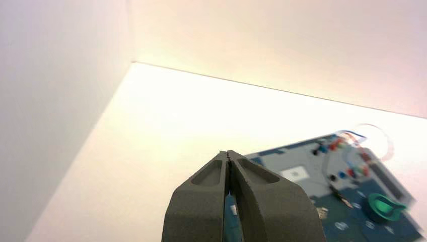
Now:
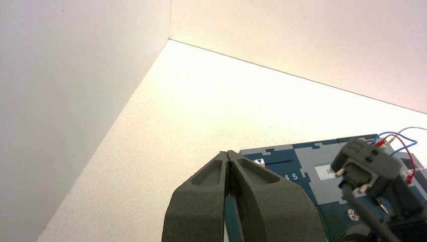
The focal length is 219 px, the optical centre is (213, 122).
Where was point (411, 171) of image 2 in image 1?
[367, 164]
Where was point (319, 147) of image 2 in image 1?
[284, 152]
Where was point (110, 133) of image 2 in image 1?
[75, 162]
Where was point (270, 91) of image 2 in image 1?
[237, 102]
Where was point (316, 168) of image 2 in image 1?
[283, 173]
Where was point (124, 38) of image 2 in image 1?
[83, 64]
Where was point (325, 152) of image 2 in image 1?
[289, 156]
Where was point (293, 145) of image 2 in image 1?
[259, 154]
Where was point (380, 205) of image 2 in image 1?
[343, 201]
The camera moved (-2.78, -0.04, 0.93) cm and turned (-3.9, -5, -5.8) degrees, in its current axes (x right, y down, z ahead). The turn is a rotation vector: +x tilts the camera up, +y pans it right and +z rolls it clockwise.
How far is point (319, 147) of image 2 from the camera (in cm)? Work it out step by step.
In image 1: (284, 152)
Lens distortion: small
With the camera's turn undone = (284, 152) rotated by (3.9, 5, 5.8) degrees = (302, 146)
Parallax in x = 302 - 319 = -17 px
Pixels from centre = 302 - 213 = 89 px
Depth = (focal length * move right - pixels from centre * move ahead) / parallax = (219 * (-2.78) - 89 * 0.93) / (-17) = (-608.82 - 82.77) / (-17) = -691.59 / (-17) = 40.7 cm
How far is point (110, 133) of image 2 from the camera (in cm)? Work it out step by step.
In image 1: (75, 162)
Lens distortion: small
With the camera's turn undone = (75, 162) rotated by (3.9, 5, 5.8) degrees = (99, 133)
Parallax in x = 99 - 110 = -11 px
Pixels from centre = 99 - 213 = -114 px
Depth = (focal length * move right - pixels from centre * move ahead) / parallax = (219 * (-2.78) - (-114) * 0.93) / (-11) = (-608.82 - (-106.02)) / (-11) = -502.8 / (-11) = 45.7 cm
